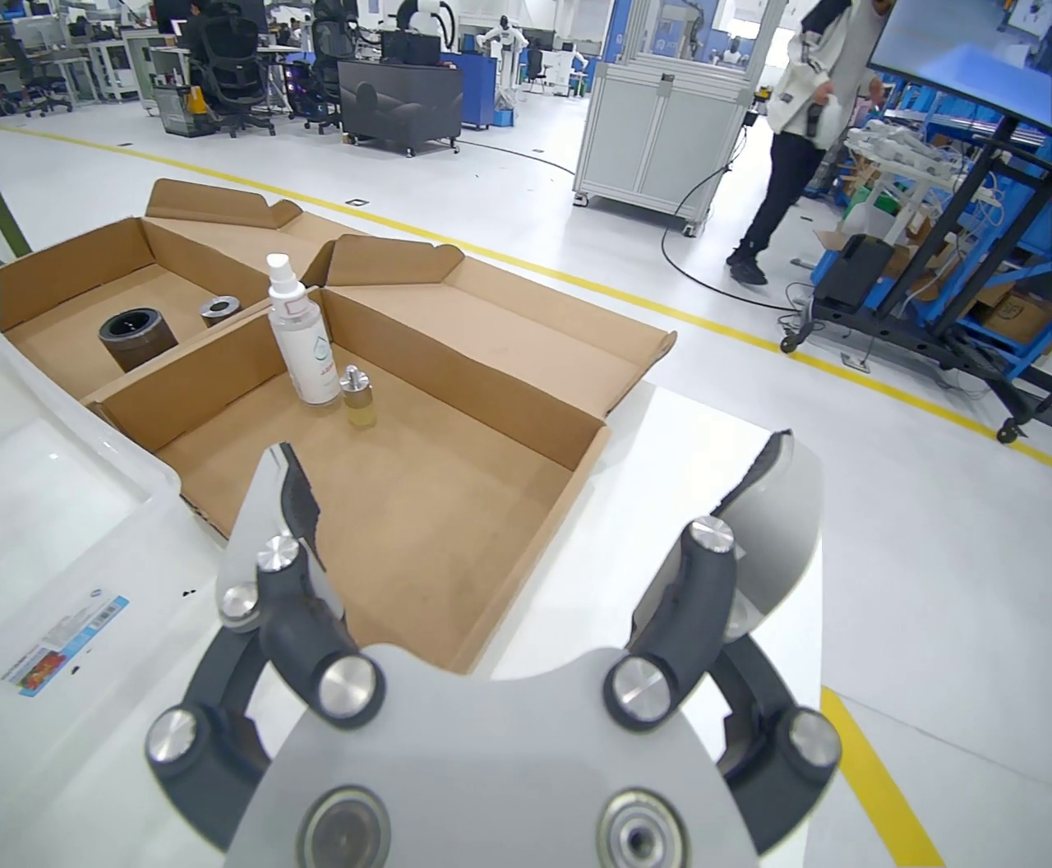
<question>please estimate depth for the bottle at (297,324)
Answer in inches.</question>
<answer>The z-distance from the camera to the bottle at (297,324) is 12.5 inches.</answer>
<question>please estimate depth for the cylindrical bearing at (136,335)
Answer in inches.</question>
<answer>The z-distance from the camera to the cylindrical bearing at (136,335) is 12.8 inches.</answer>
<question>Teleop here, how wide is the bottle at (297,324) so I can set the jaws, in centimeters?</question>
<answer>From the image, the width of the bottle at (297,324) is estimated at 4.0 centimeters.</answer>
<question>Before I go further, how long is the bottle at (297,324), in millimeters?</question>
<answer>Lengthwise, the bottle at (297,324) comes in at around 140 millimeters.</answer>
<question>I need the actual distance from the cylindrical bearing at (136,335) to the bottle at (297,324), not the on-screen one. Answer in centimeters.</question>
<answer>The straight-line distance between the cylindrical bearing at (136,335) and the bottle at (297,324) is 15.2 centimeters.</answer>
